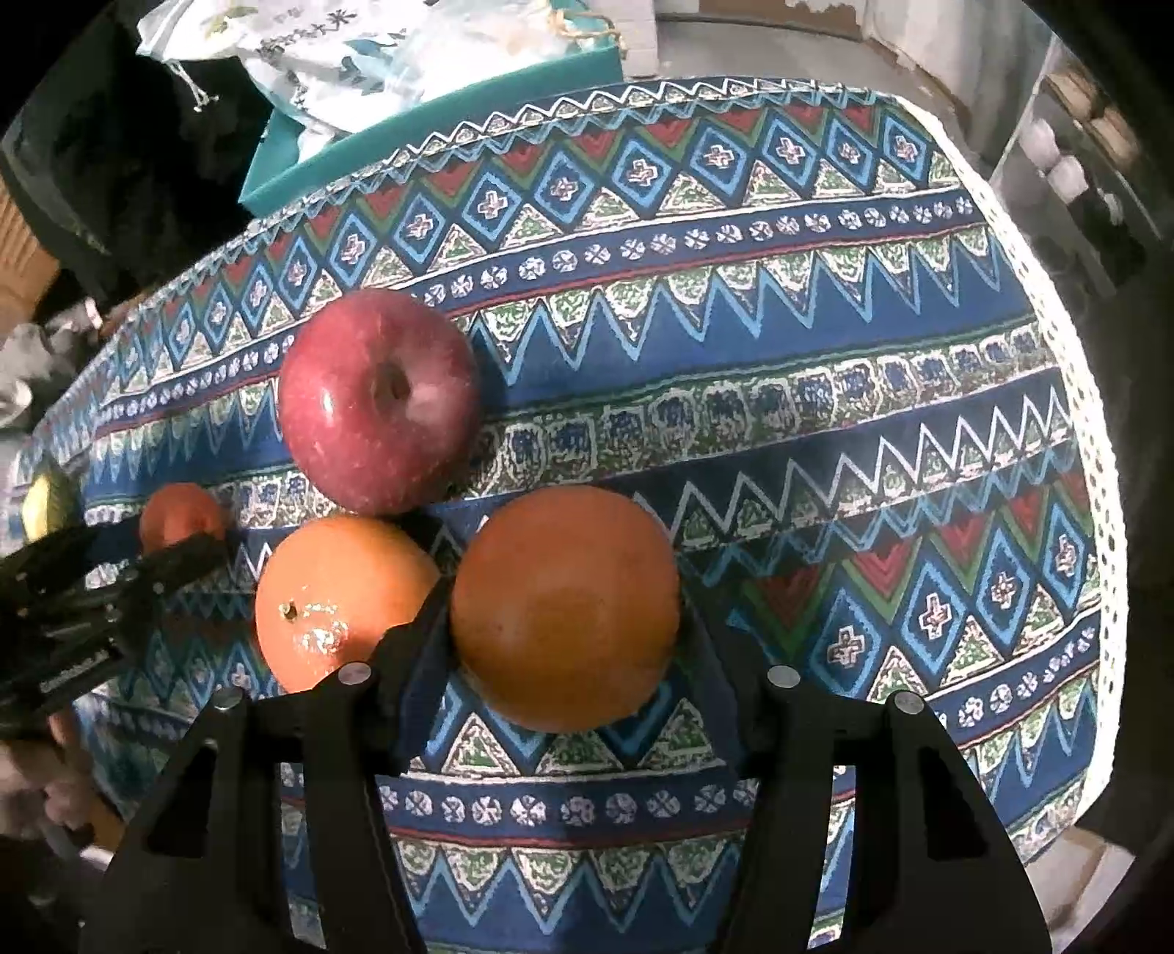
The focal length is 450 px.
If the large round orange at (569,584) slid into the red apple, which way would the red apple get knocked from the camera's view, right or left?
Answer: left
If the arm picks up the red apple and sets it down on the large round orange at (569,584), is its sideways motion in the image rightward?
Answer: yes
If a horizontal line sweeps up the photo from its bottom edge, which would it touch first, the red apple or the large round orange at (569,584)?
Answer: the large round orange
